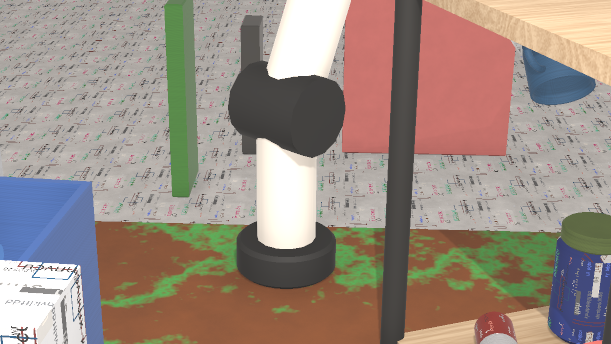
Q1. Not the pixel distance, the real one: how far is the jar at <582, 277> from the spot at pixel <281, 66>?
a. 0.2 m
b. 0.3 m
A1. b

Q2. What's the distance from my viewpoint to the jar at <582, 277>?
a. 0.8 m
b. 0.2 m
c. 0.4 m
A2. a

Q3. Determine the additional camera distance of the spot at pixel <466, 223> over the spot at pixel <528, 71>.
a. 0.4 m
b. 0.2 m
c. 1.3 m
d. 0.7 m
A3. c

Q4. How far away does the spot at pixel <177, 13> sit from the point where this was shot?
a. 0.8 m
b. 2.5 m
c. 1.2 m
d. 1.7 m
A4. b

